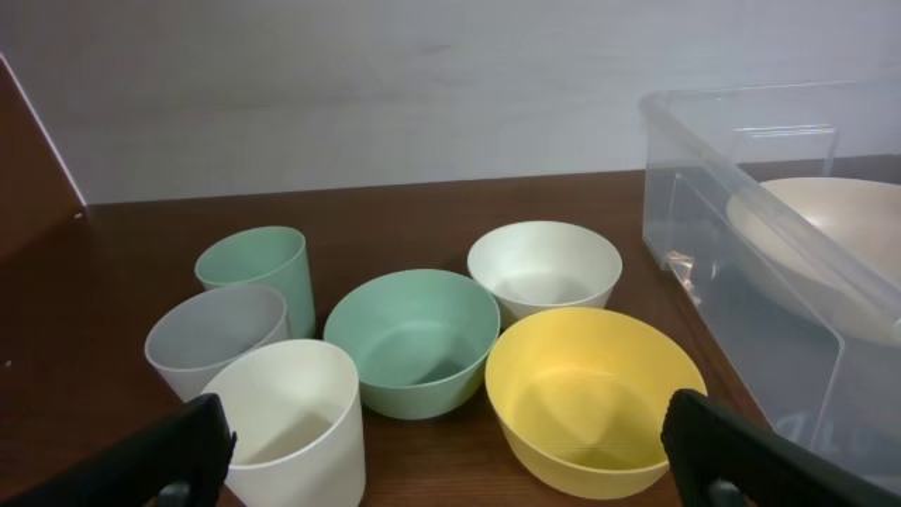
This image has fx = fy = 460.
> Imagine wiping the image blank with a sideways stroke beginning at the left border. Does the yellow bowl seen at (586, 372) vanish ahead of the centre point?
no
> Sweeping left in the camera image, does the gripper travel toward or away from the white cup seen at (230, 321)?
toward
